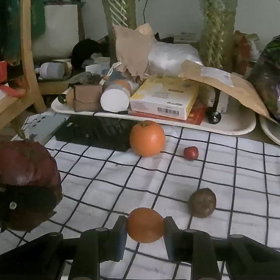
- In the real world, how wide is the brown round fruit at (203,203)? Tell me briefly.
- roughly 3.3 cm
- For this photo, is the small red fruit at (190,153) or the brown round fruit at (203,203) closer to the camera? Tell me briefly.
- The brown round fruit, I think.
